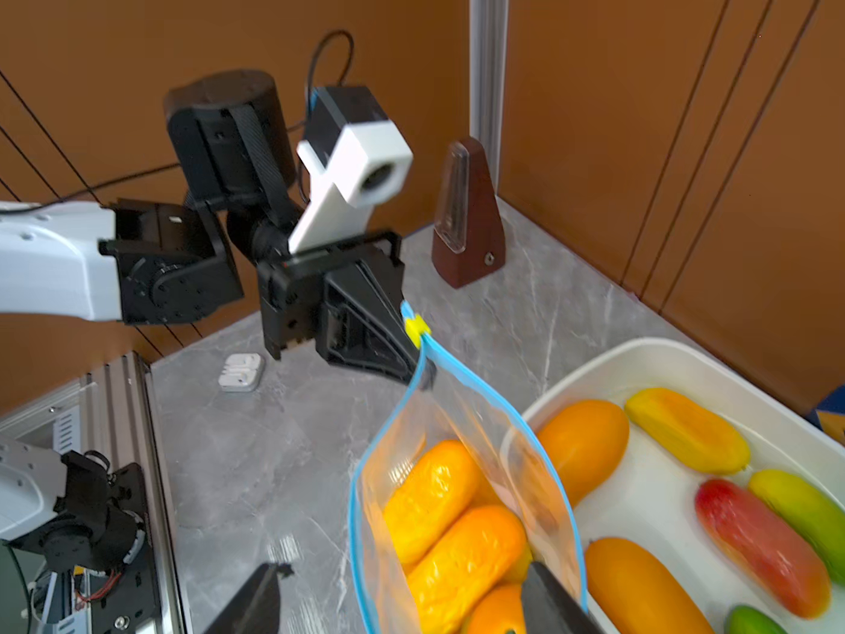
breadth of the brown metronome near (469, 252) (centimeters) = 9.8
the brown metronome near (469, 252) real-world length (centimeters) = 18.4
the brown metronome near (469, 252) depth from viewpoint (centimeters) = 64.3
